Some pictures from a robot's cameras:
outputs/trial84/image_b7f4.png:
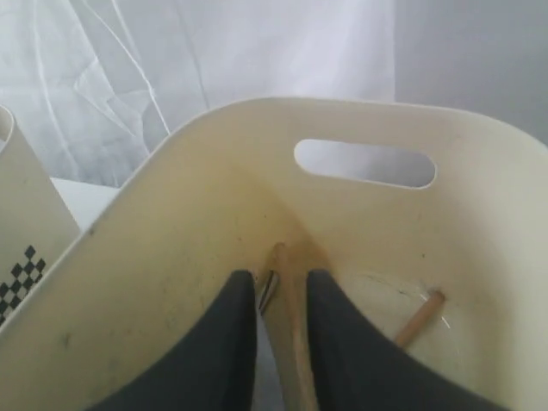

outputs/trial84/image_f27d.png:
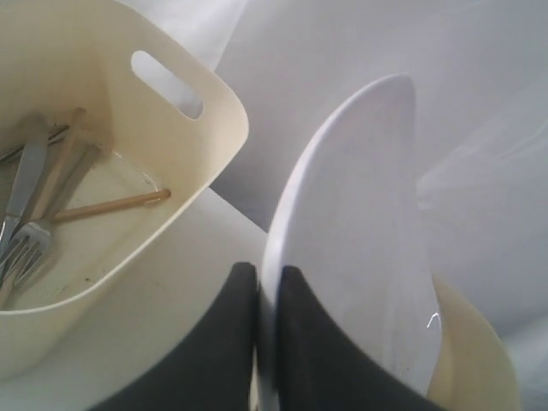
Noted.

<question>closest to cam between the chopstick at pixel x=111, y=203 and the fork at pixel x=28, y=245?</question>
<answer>The fork</answer>
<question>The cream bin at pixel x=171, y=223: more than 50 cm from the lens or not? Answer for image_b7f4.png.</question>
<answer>Nope</answer>
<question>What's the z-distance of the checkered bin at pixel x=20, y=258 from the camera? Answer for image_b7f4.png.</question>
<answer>About 26.7 cm</answer>
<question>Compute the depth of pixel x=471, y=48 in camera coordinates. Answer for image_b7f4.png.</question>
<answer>About 25.3 cm</answer>
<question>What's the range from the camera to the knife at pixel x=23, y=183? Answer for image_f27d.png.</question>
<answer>About 37.4 cm</answer>
